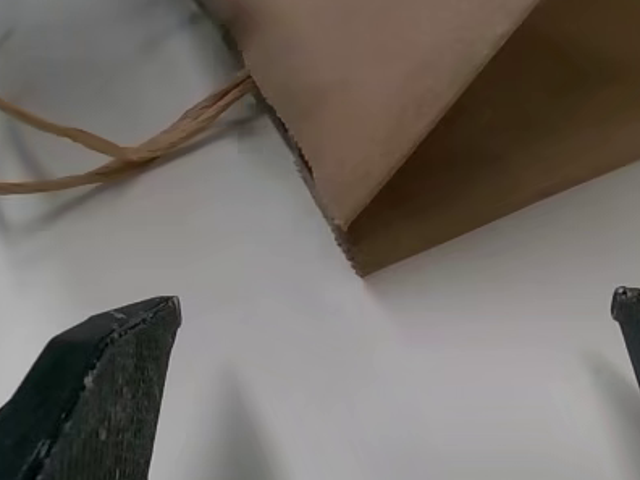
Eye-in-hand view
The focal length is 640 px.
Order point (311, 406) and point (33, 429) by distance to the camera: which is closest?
point (33, 429)

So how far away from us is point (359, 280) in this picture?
roughly 5.6 inches

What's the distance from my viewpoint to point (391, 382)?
roughly 5.1 inches

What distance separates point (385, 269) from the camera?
roughly 5.7 inches

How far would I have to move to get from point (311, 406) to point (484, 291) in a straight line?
roughly 1.8 inches

